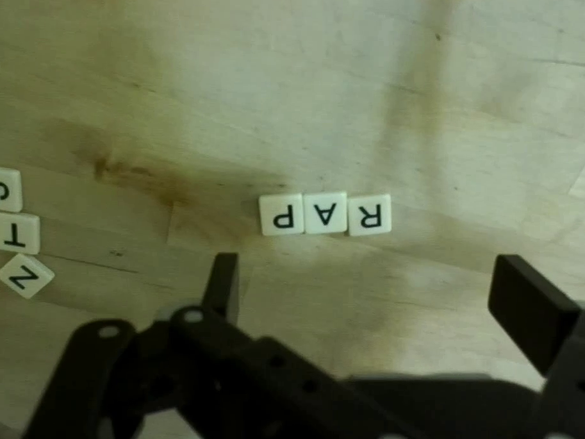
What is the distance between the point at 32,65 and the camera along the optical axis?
6.67 inches

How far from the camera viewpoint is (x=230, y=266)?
0.144m

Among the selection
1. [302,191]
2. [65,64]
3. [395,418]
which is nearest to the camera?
[395,418]

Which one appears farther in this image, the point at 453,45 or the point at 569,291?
the point at 569,291

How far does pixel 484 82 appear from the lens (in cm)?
18.1

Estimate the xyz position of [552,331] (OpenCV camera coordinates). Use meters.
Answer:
(0.069, 0.030, 0.129)

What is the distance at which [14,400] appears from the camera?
244 mm

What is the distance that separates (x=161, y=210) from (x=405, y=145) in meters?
0.105

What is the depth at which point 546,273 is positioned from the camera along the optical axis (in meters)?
0.222

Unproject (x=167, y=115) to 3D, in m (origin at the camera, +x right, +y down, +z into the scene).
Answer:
(-0.049, -0.040, 0.181)

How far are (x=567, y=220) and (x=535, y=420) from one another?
16.1cm

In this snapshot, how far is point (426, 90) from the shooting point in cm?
18.2

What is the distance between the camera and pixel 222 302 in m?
0.125

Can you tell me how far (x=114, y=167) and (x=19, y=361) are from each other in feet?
0.401

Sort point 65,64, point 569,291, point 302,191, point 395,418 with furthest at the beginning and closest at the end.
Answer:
1. point 569,291
2. point 302,191
3. point 65,64
4. point 395,418

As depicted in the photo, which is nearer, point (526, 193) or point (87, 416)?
point (87, 416)

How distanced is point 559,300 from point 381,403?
2.73 inches

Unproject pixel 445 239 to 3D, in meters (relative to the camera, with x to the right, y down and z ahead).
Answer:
(0.068, 0.009, 0.211)

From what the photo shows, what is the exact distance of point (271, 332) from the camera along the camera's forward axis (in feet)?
0.757

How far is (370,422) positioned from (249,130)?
0.133 meters

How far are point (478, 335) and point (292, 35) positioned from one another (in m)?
0.168

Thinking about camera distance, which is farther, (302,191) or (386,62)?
(302,191)

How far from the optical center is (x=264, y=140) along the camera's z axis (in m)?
0.187
